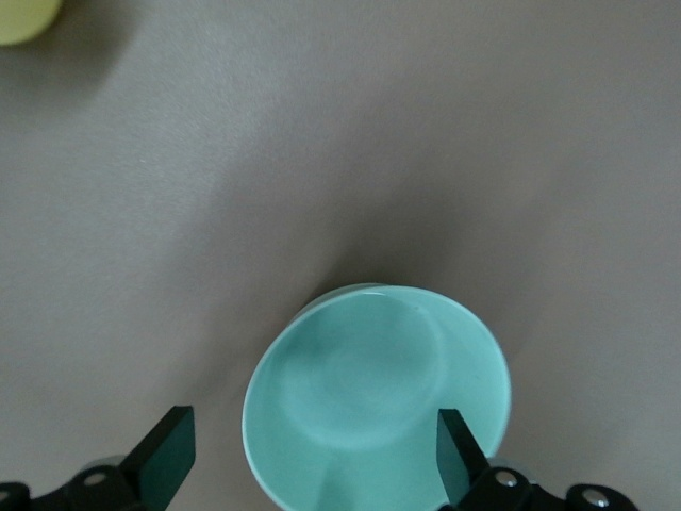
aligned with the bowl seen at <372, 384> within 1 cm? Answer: Nope.
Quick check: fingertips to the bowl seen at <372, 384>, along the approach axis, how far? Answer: 5.4 cm.
